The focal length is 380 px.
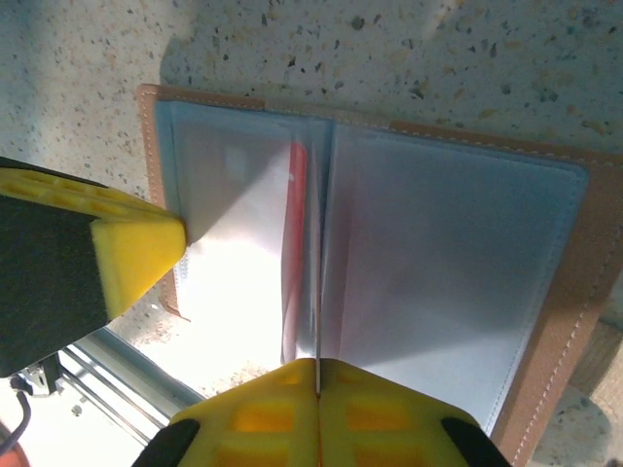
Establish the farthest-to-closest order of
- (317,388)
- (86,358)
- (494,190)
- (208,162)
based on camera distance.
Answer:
(86,358) → (208,162) → (494,190) → (317,388)

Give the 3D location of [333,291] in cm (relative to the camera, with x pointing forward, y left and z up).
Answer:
(12.8, -0.7, -1.8)

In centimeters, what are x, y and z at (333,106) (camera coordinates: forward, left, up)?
(11.1, -0.6, 3.8)

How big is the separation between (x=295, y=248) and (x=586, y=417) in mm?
97

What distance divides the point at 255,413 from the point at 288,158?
74mm

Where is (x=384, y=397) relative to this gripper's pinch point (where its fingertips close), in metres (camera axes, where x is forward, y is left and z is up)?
(-0.022, -0.012, 0.005)

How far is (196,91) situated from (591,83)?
4.61 inches

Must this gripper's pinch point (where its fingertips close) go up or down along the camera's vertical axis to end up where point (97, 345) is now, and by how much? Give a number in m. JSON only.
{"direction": "down", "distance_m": 0.044}

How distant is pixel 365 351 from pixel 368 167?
0.06 m

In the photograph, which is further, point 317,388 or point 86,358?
point 86,358

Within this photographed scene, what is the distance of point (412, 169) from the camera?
106 millimetres

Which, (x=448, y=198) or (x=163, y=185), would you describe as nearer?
(x=448, y=198)

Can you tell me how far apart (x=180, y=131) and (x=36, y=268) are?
0.208 ft

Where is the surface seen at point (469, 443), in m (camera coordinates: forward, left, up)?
(0.056, -0.023, -0.031)

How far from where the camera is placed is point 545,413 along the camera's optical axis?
0.353 feet

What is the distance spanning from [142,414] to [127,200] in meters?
0.19

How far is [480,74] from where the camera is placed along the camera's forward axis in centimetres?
9.0

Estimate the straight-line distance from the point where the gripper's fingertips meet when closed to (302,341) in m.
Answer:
0.05

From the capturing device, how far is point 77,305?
4.63 inches

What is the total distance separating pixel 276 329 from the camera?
14.8 centimetres

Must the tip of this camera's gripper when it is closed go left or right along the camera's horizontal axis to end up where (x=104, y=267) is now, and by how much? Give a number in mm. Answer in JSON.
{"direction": "left", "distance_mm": 66}

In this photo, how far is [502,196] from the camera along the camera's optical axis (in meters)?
0.10

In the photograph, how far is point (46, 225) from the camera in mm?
107

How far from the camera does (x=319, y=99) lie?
4.45 inches

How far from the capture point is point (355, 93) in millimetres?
107

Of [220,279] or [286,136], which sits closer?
[286,136]

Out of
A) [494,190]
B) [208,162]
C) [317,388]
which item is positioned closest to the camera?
[317,388]
